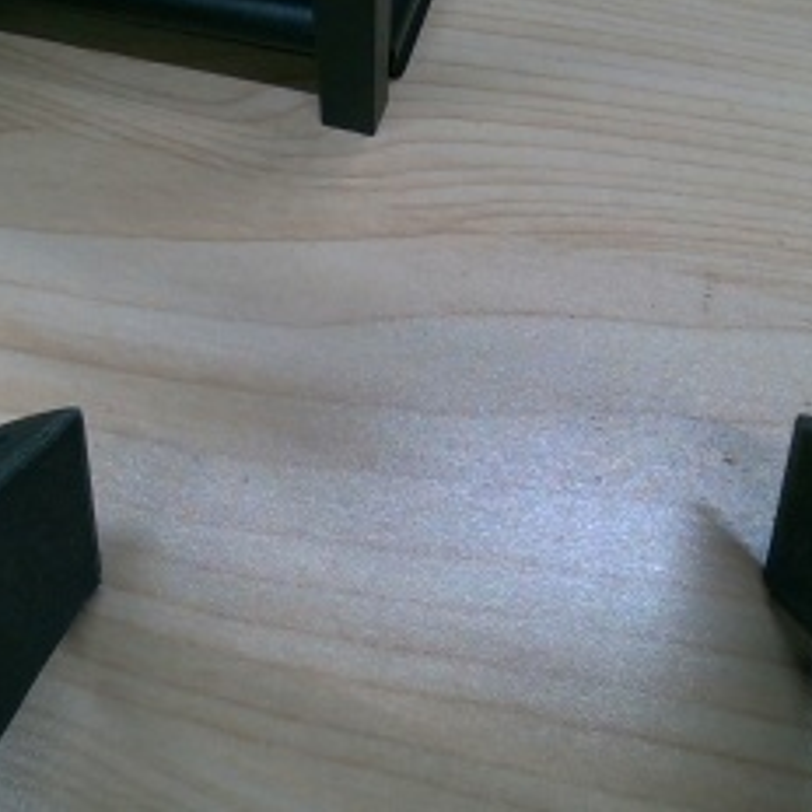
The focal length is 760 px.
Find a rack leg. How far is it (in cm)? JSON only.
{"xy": [355, 54], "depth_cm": 15.8}
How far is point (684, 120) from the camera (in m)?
0.17
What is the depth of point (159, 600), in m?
0.14
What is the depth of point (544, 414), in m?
0.15
